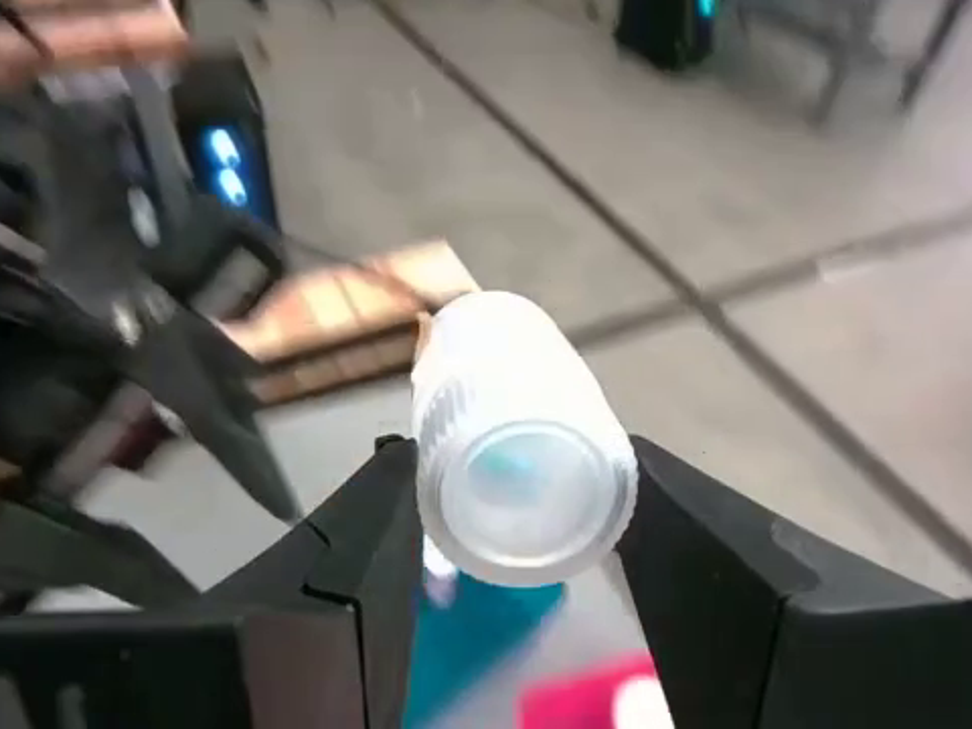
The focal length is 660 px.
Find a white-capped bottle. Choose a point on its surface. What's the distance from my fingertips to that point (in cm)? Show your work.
Where the fingertips would meet: at (536, 469), depth ~ 10.9 cm
White-capped bottle: at (527, 466), depth ~ 9.0 cm
Forward = object depth - fingertip depth = 9.0 - 10.9 = -1.9 cm
Right of the fingertips ~ -0.3 cm
Down from the fingertips ~ -0.4 cm
Distance = sqrt(forward**2 + right**2 + down**2) = sqrt((-1.9)**2 + (-0.3)**2 + (-0.4)**2) = 2.0 cm
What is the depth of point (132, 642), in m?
0.034
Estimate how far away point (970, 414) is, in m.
1.658
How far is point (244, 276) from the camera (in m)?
0.247
